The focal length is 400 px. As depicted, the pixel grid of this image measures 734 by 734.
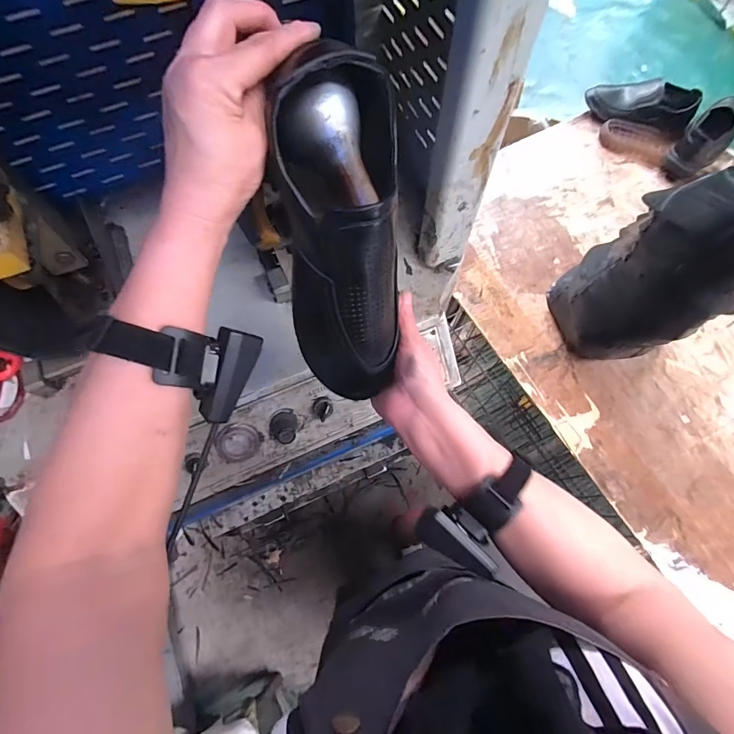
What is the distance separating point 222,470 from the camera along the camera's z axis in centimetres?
57.4

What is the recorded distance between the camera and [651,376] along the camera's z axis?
2.511ft

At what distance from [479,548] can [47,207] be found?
2.433ft

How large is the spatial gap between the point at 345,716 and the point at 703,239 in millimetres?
583

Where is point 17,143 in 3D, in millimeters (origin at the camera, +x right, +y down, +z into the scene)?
(-497, -318, 573)

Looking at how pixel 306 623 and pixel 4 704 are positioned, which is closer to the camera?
pixel 4 704

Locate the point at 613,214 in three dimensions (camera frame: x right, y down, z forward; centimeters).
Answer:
(54.7, -33.8, 89.4)

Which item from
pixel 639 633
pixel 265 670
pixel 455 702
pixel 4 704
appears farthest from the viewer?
pixel 265 670

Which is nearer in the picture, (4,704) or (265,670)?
(4,704)

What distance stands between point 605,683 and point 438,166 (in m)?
0.474

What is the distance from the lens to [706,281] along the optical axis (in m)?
0.489

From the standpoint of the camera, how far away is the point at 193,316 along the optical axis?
0.254 meters

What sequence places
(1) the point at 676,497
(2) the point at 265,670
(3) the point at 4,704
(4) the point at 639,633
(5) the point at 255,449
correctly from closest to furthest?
(3) the point at 4,704 < (4) the point at 639,633 < (5) the point at 255,449 < (1) the point at 676,497 < (2) the point at 265,670

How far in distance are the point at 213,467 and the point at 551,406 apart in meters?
0.584

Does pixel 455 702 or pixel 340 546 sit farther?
pixel 340 546

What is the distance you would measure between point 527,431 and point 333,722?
34.52 inches

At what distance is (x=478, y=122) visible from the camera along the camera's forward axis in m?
0.410

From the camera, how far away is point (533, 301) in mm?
818

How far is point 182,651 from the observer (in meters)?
1.125

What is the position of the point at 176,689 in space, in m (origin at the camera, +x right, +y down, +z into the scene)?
(-0.478, 0.808, 1.011)

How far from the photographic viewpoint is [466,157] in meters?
0.447

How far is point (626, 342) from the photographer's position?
62.9 centimetres

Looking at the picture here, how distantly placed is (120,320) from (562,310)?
2.419 ft
